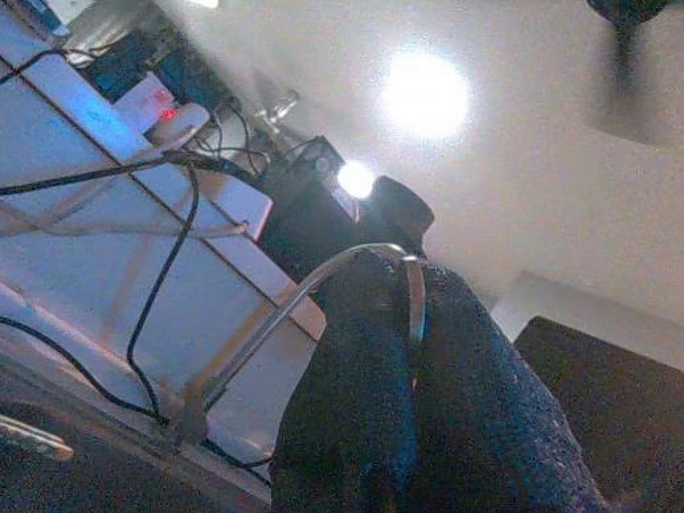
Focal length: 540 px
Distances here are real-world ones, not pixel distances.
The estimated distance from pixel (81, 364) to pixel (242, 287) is 7.3 inches.
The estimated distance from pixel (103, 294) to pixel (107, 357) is 2.7 inches.
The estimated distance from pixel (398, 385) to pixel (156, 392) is 23.0 inches.
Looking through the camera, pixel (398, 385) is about 2.6 inches away.
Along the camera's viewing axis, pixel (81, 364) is 21.5 inches out.
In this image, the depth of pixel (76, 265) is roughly 21.3 inches.
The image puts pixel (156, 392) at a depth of 23.4 inches.
